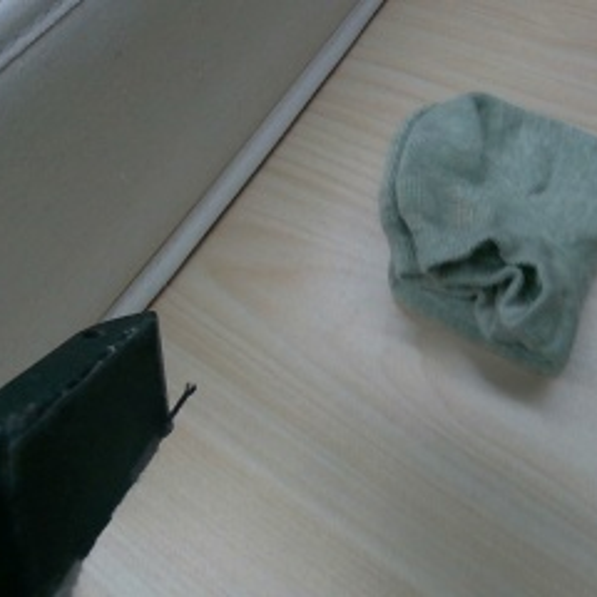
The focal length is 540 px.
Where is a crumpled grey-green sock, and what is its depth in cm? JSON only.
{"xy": [503, 240], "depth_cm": 16.1}
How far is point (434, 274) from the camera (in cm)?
16.5
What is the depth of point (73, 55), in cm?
14.9
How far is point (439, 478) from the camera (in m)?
0.17
